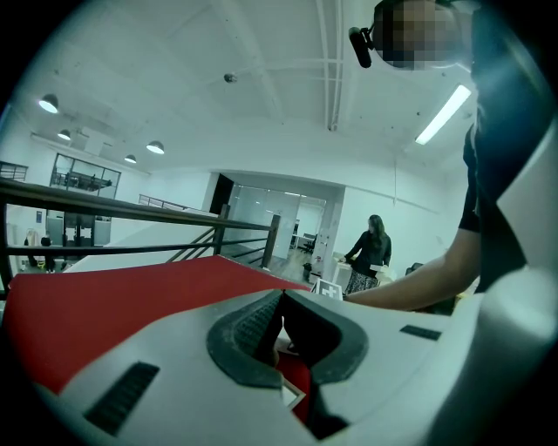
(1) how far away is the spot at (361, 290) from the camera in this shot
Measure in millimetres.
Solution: 1459 mm
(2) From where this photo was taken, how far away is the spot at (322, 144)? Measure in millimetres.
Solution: 2521 mm
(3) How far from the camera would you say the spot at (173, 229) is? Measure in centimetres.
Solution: 187.5 cm
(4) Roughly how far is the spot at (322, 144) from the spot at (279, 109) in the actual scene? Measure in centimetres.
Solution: 125.2 cm
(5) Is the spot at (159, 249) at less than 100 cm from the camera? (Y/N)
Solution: Y
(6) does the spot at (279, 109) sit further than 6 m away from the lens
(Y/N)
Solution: N
